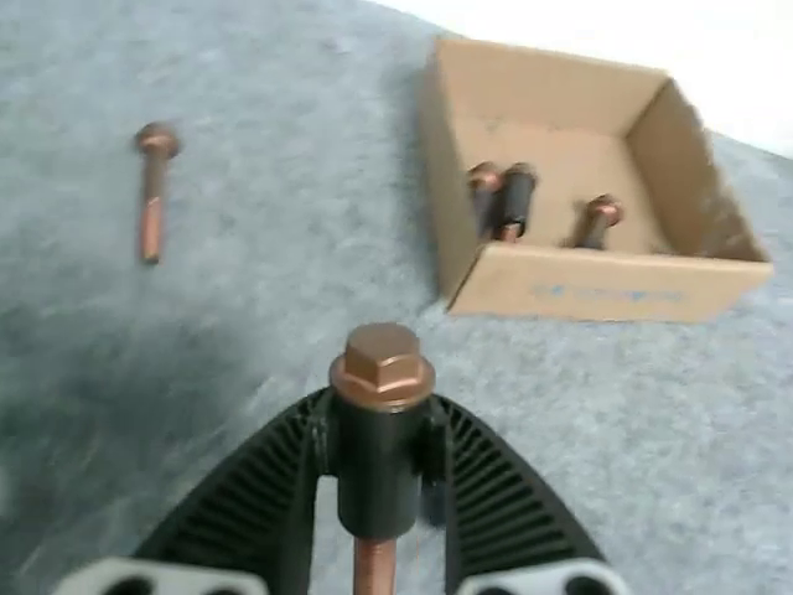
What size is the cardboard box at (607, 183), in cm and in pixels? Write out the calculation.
True size ≈ 16.4 cm
Edges: (428, 175), (730, 189)
Apparent size = √((730 - 428)² + (189 - 175)²) = 302 px
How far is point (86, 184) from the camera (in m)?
0.264
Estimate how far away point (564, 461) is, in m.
0.245
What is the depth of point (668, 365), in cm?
29.1
